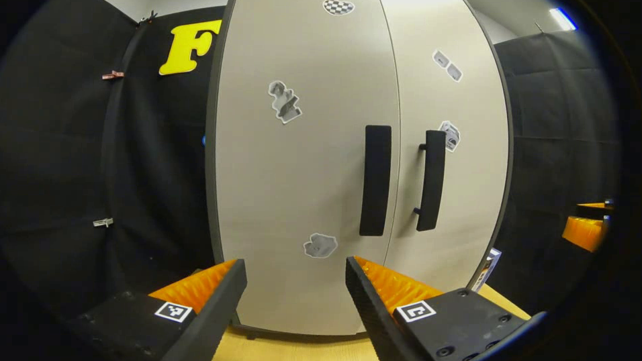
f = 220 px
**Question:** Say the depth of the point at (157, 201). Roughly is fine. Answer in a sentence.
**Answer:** Looking through the camera, the point at (157, 201) is about 27 inches away.

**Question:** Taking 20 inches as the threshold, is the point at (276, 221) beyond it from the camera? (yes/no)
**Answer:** no

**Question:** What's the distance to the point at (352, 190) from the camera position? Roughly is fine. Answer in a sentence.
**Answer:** The estimated depth of the point at (352, 190) from the camera is 10 inches.

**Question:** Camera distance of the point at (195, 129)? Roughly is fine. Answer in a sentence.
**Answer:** The camera sees the point at (195, 129) at a depth of 28 inches.

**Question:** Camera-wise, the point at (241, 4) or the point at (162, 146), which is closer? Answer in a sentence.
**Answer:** The point at (241, 4) and the point at (162, 146) differ in depth, and the closer of them is the point at (241, 4).

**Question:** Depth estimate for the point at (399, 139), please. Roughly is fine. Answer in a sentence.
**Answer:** In camera coordinates, the point at (399, 139) has a depth of 10 inches.

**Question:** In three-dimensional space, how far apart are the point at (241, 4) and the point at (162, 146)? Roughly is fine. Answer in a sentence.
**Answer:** Going straight from the point at (241, 4) to the point at (162, 146) covers 28 inches.

